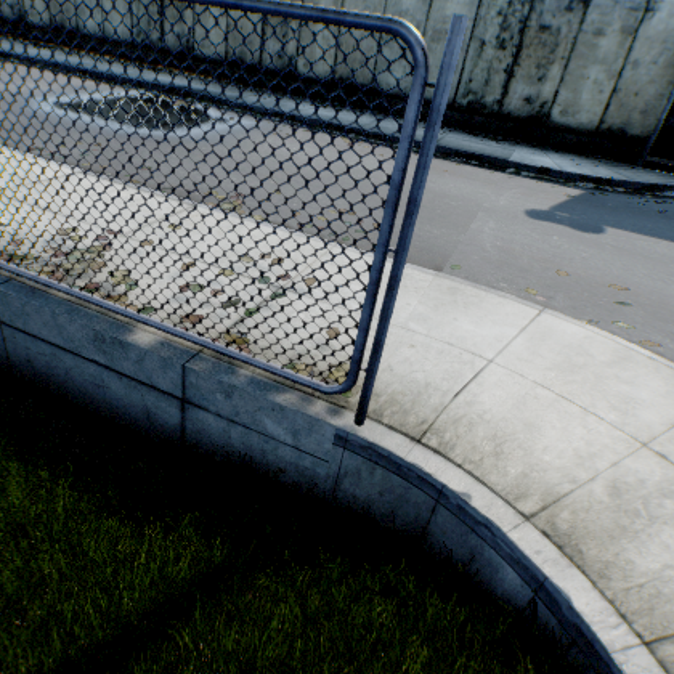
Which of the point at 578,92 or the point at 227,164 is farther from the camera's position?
the point at 578,92

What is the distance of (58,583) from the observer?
2660 mm

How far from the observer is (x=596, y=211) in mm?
9984

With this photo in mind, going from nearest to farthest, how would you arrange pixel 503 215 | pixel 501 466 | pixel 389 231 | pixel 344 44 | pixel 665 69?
pixel 389 231
pixel 501 466
pixel 503 215
pixel 665 69
pixel 344 44

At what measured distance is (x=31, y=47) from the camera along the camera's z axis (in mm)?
17426

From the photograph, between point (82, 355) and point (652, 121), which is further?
point (652, 121)

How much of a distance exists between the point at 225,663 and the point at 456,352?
9.36 feet

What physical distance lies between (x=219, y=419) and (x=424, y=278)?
2.84 m

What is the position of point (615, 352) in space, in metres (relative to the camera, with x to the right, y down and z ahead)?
(2.46, 0.15, 4.78)

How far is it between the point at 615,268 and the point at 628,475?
479cm

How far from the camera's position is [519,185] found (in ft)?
35.7

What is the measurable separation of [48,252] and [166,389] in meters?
1.92

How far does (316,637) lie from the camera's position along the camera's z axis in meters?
2.37

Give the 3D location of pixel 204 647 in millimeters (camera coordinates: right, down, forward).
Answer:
(-672, 1566, 2491)

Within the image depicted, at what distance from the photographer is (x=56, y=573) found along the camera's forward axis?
8.77 ft

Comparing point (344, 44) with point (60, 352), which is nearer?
point (60, 352)

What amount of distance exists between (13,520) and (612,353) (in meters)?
4.84

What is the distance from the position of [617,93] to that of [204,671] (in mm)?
15214

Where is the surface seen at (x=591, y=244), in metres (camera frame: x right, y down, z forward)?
(3.80, -1.38, 8.13)

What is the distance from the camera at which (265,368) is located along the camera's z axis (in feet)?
11.1

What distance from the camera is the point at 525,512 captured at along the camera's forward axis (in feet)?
9.60

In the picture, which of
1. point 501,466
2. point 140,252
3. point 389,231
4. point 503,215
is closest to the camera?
point 389,231

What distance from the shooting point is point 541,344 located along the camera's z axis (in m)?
4.68
